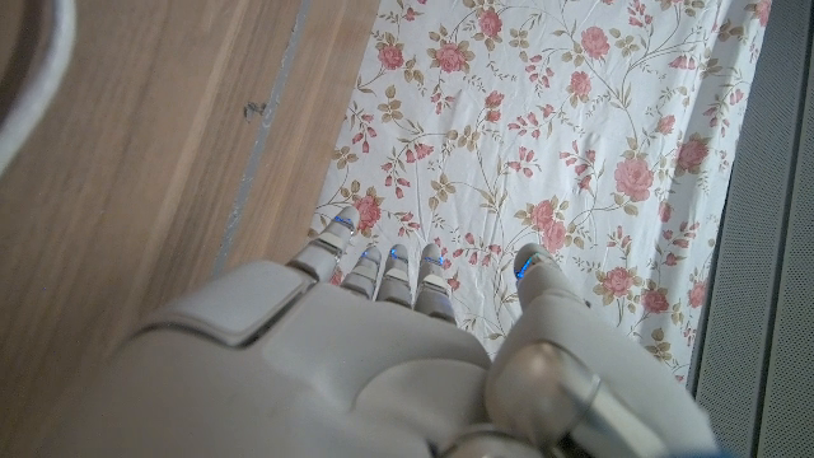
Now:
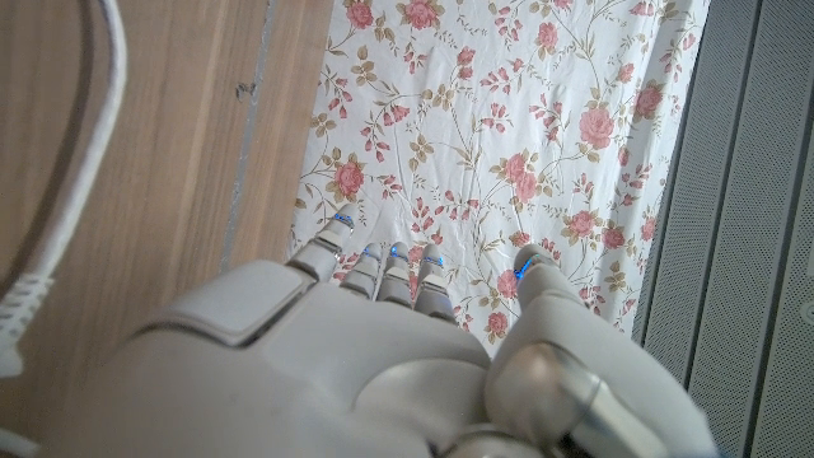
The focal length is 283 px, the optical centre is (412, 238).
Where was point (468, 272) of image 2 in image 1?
[486, 325]
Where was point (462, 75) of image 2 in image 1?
[489, 118]
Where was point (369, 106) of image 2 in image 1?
[392, 142]
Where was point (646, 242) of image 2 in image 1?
[694, 309]
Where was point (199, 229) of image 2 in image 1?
[178, 253]
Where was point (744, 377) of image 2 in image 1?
out of view
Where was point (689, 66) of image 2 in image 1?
[738, 121]
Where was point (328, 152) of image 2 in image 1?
[347, 184]
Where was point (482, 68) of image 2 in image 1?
[511, 112]
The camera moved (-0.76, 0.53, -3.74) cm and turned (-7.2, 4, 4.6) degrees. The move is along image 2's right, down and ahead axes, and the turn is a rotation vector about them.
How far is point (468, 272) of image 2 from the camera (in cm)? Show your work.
Same point in image 1: (486, 325)
Lens distortion: small
Corrected for the turn = (486, 325) rotated by (7.2, -4, -4.6) degrees = (468, 281)
Parallax in y = 281 − 272 = 9 px, too small to triangulate
Depth ≈ 63.5 cm
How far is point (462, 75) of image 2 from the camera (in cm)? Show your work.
Same point in image 1: (489, 118)
Lens distortion: small, but non-square pixels can throw off triangulation
Depth ≈ 58.9 cm
